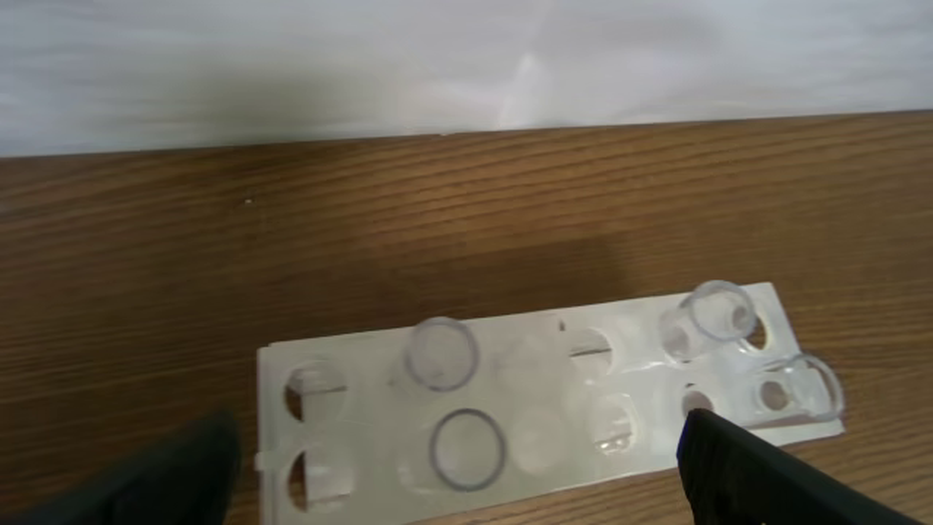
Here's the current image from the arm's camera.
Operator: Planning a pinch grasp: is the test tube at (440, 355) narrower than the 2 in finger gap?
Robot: Yes.
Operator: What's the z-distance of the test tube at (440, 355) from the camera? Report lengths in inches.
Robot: 6 in.
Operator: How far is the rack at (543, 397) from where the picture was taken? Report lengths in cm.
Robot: 15 cm.
